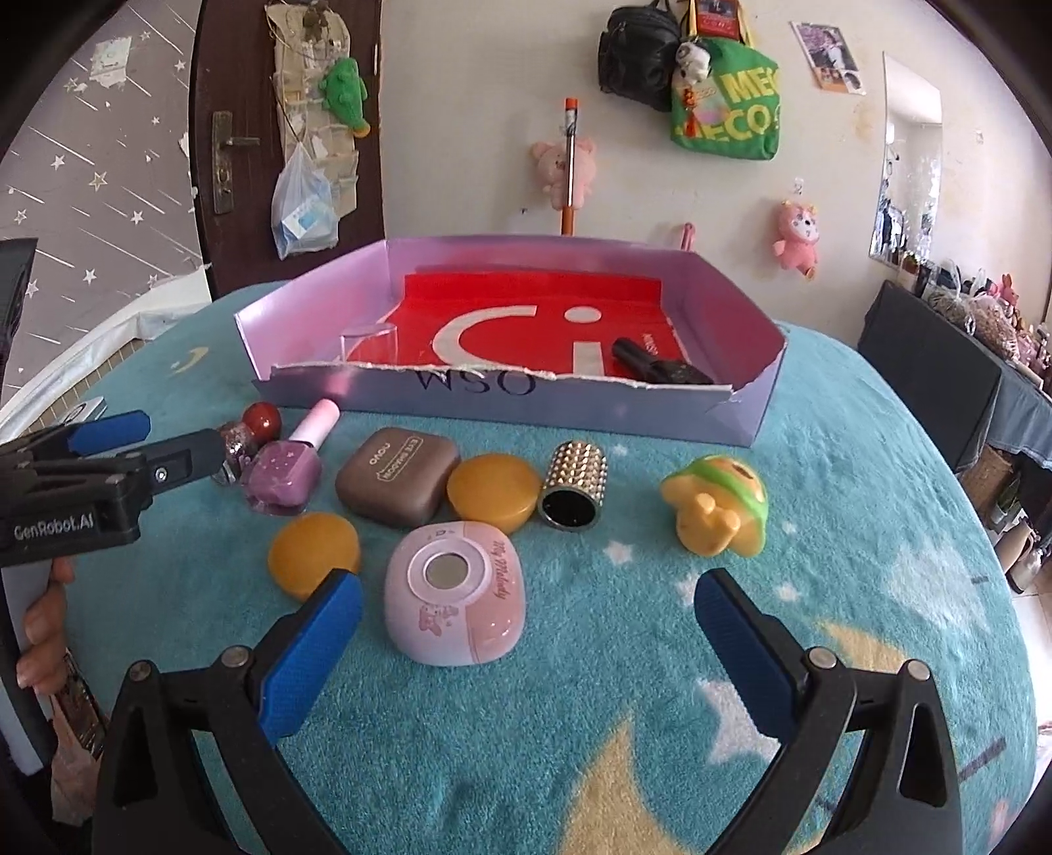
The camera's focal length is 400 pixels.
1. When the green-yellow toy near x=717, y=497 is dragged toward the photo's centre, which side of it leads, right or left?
left
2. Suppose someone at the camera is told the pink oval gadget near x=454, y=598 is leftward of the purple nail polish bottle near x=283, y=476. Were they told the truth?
no
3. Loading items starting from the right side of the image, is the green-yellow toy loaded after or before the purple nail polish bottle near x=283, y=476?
before
